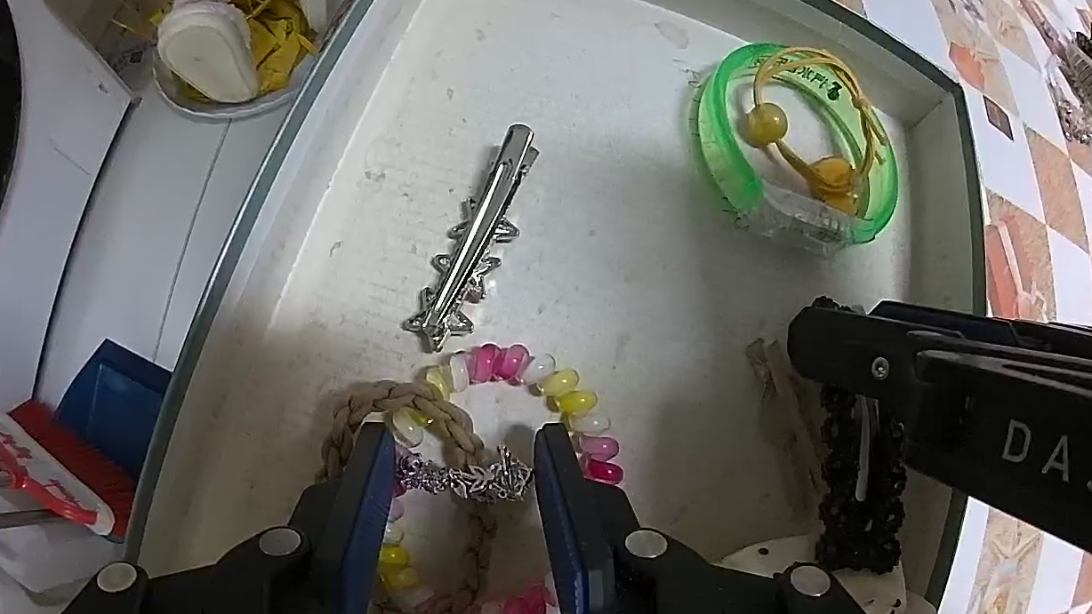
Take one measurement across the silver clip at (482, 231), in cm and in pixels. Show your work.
Real size ≈ 6.8 cm
Edges: (427, 349), (531, 129)
Size in the image = sqrt((531 - 427)^2 + (349 - 129)^2) = 243 px
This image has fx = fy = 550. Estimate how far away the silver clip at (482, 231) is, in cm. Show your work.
Depth = focal length * real size / size in the image = 550 * 6.8 / 243 = 15.4 cm
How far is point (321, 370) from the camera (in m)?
0.144
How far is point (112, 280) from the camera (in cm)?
74.9
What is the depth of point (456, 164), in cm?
15.8
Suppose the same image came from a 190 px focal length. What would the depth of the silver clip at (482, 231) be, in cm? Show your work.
Depth = focal length * real size / size in the image = 190 * 6.8 / 243 = 5.3 cm
